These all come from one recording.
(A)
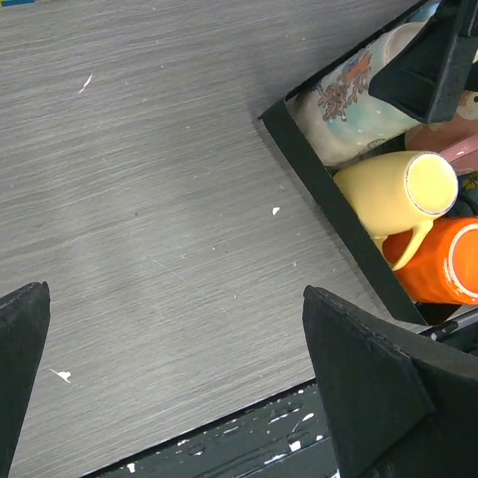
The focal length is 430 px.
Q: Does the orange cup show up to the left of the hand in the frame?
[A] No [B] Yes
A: A
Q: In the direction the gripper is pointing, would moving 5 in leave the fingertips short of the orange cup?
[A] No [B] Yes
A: B
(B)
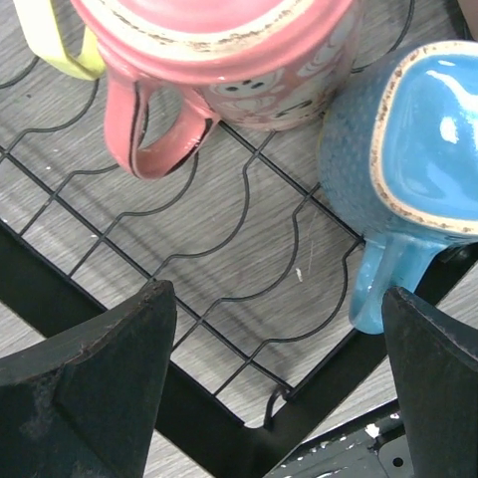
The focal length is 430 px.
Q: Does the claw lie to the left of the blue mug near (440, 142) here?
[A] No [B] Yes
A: B
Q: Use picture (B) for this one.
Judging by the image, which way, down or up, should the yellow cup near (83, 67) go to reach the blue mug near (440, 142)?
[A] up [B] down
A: B
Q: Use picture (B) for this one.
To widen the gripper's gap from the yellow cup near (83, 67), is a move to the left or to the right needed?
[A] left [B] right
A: B
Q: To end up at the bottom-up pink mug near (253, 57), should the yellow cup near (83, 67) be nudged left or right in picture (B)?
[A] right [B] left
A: A
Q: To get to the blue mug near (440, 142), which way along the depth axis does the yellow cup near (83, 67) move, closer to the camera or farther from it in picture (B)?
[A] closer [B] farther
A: A
